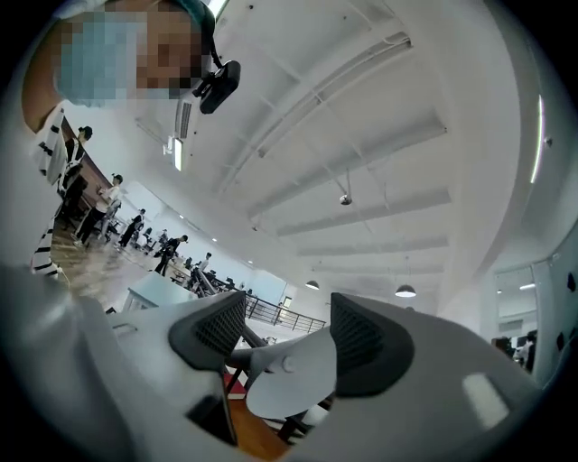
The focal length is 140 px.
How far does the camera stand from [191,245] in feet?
19.398

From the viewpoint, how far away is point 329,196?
3514 mm

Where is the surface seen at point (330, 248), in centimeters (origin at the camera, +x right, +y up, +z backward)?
(189.4, -91.2, -558.5)

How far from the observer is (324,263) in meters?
6.464

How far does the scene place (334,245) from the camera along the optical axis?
17.428 feet

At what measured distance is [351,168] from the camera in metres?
2.441

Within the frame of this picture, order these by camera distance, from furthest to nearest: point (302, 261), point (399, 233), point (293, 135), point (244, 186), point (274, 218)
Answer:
point (302, 261) → point (274, 218) → point (244, 186) → point (399, 233) → point (293, 135)

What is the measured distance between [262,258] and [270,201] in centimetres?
289.1

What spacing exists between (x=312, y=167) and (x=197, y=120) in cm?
307.7

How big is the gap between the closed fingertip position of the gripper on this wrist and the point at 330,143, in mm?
2911

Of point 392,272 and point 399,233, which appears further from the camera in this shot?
point 392,272

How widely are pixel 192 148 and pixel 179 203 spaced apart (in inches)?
95.25

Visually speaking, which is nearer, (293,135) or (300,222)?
(293,135)

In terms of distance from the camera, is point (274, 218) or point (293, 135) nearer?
point (293, 135)

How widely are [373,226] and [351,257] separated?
1946 millimetres

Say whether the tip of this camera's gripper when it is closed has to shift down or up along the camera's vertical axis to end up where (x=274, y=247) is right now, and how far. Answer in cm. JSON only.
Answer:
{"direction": "down", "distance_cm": 93.2}

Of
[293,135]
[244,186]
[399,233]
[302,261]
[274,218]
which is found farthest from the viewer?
[302,261]

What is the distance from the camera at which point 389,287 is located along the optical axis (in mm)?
5235

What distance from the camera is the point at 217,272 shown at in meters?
6.126

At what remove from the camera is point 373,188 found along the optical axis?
9.060ft

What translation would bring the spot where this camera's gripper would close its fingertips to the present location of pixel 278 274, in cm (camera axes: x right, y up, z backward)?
(-32.1, -227.5, -633.6)

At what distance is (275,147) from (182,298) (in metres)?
3.295

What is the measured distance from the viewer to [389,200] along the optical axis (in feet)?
9.298

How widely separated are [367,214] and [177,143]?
16.931ft

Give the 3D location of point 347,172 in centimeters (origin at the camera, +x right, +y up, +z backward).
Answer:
(126.7, 111.4, -255.0)

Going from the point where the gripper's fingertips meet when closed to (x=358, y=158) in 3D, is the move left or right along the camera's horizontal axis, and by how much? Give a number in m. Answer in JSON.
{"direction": "right", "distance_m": 1.443}

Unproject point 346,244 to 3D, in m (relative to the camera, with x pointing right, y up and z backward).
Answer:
(2.314, -0.646, -4.906)
